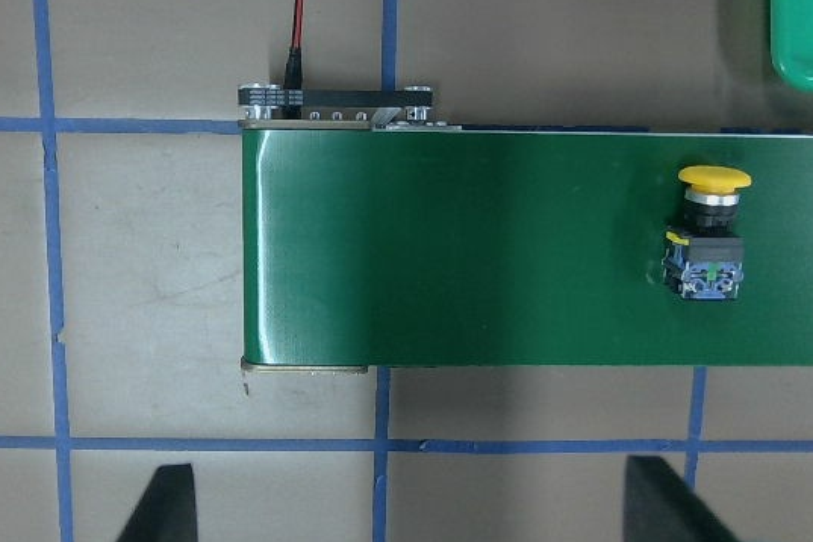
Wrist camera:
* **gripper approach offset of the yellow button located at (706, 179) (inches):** 10.7
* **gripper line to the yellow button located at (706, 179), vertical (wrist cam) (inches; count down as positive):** -2.1
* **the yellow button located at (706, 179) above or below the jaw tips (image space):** above
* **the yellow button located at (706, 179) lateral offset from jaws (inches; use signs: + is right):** 7.9
